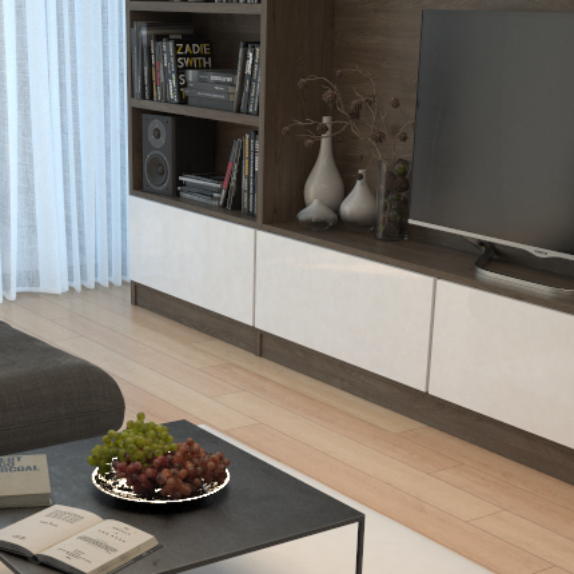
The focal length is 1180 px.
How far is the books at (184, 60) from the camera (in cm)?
490.1
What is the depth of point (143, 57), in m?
5.03
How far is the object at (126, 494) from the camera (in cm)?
252.8
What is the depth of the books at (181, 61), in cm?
495.2
